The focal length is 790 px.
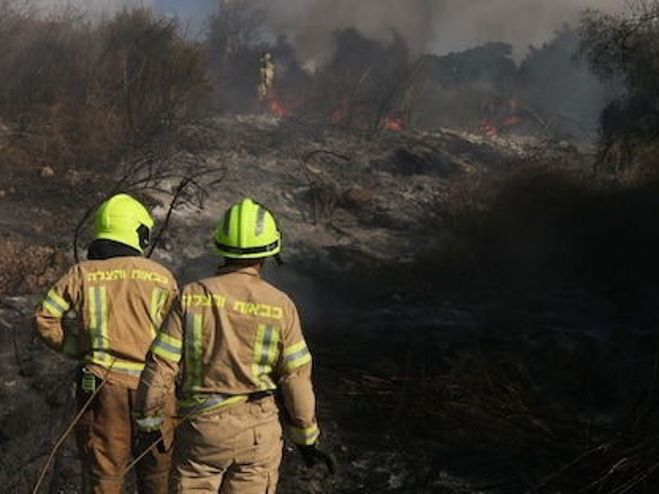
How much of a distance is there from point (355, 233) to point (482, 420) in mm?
5861

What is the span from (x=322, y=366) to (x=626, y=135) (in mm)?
7195

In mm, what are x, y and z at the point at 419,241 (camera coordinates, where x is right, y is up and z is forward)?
(1309, 88, 11718)

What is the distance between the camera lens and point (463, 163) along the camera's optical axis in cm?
1484

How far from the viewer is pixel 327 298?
374 inches

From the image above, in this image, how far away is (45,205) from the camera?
378 inches

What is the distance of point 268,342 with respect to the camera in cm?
323

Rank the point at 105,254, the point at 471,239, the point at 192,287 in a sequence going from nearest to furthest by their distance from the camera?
the point at 192,287
the point at 105,254
the point at 471,239

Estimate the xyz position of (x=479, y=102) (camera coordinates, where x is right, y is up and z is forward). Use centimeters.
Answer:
(431, 419, 2295)

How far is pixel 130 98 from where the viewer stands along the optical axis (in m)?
12.6

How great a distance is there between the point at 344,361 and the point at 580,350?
241cm

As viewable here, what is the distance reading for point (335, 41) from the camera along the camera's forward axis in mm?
24460

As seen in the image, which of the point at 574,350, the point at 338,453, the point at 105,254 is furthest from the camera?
the point at 574,350

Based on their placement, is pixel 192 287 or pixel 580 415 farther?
pixel 580 415

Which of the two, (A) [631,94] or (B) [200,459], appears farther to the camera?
(A) [631,94]

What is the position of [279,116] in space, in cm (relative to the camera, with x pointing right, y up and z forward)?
(-117, 305, 1835)

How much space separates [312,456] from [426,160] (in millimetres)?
11663

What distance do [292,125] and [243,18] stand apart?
259 inches

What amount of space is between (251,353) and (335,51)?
21.8m

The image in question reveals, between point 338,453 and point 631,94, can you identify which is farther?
point 631,94

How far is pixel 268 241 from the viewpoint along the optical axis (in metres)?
3.31

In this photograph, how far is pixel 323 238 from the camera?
37.2 feet

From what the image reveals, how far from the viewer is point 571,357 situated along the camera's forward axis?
7.73m
